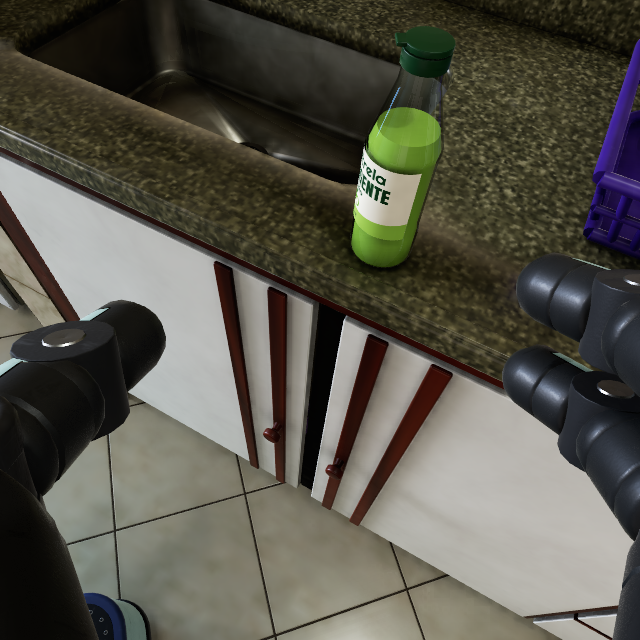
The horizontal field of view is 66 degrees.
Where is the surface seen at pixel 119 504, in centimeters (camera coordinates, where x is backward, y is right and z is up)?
(-118.0, -48.0, -44.2)

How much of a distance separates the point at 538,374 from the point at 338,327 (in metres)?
0.41

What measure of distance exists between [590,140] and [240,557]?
1.06 m

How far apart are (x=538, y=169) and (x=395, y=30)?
1.017 ft

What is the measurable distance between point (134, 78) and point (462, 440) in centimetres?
76.4

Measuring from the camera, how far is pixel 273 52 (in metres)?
0.77

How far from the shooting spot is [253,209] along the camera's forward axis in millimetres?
477

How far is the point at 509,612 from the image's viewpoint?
1105 millimetres

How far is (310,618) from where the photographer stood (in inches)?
42.33

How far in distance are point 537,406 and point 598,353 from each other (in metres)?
0.03

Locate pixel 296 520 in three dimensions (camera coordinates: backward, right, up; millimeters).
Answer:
(-1185, -57, -482)

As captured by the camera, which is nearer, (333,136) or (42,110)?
(42,110)

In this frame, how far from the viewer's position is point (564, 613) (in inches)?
35.03

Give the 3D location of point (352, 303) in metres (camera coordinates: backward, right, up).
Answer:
(-0.440, 0.029, 0.015)

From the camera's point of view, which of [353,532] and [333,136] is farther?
[353,532]

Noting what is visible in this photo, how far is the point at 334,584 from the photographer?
1114 millimetres

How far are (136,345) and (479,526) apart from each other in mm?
756

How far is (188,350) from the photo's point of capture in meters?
0.80

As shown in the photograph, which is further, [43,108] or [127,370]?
[43,108]

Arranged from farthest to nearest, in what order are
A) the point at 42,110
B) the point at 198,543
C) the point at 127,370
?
the point at 198,543 > the point at 42,110 > the point at 127,370

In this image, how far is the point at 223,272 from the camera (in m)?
0.55

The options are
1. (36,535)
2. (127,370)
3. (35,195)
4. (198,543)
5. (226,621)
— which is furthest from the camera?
(198,543)

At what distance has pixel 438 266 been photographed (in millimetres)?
451
